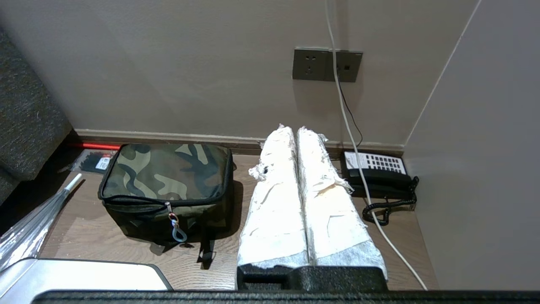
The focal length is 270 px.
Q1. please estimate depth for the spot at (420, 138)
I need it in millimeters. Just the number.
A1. 829

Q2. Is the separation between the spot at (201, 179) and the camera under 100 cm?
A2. yes

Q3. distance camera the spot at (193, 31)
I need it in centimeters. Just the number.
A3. 68.4

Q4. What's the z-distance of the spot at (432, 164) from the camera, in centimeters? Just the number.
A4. 75.8

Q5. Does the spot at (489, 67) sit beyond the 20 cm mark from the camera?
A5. yes

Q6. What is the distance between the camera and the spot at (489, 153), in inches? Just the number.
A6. 21.6

